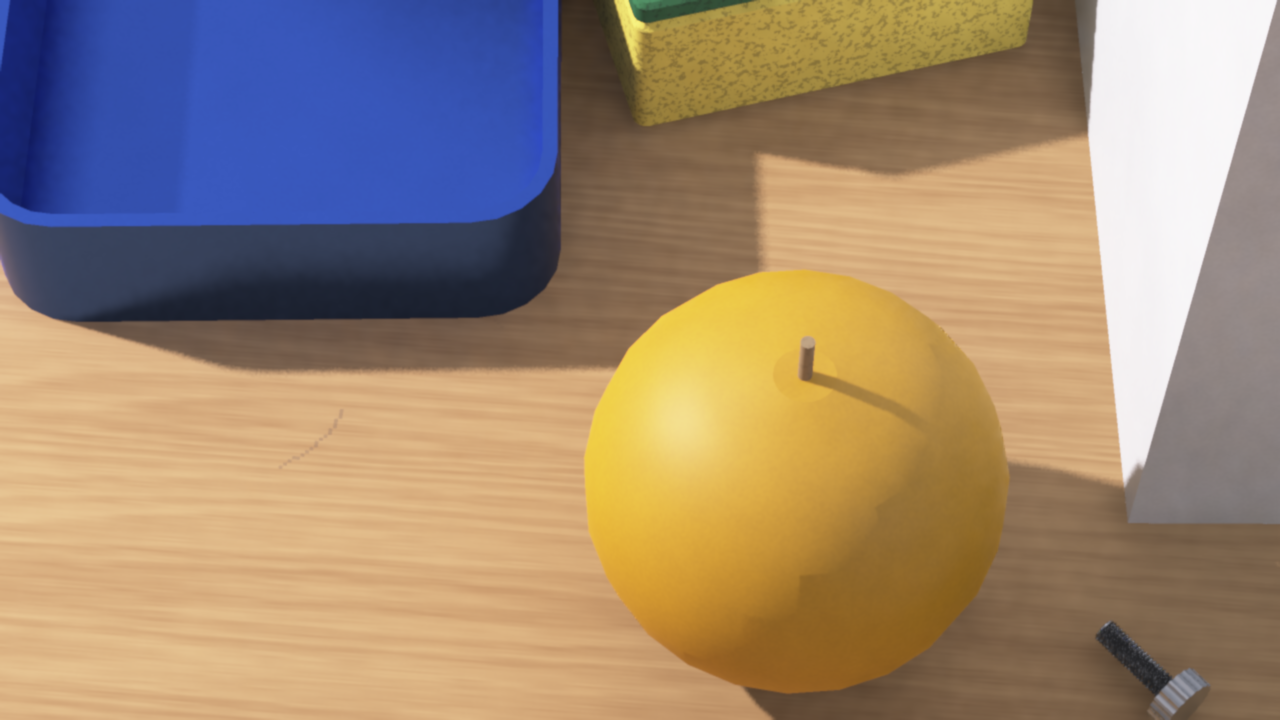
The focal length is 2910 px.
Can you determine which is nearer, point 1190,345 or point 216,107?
point 1190,345

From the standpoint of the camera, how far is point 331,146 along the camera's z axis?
608 mm

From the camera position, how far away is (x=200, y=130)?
0.610 m

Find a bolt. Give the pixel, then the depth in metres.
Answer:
(1166, 689), 0.530 metres

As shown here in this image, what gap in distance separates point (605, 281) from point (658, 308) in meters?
0.013

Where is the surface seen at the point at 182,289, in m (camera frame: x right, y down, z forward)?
(-0.091, -0.014, 0.578)

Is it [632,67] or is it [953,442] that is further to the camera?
[632,67]

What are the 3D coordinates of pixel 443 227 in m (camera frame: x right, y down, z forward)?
(-0.038, -0.026, 0.561)

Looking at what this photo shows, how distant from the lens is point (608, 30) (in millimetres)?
619

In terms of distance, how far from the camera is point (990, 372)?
58.1cm

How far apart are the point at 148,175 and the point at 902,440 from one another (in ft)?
0.623

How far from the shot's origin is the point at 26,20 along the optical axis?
0.607m

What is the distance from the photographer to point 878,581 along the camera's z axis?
49.4cm

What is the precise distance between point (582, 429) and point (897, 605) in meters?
0.098

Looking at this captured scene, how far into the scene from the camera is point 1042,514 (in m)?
0.563

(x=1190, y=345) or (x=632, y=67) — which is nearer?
(x=1190, y=345)

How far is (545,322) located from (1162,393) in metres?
0.130

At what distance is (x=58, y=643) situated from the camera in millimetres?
547
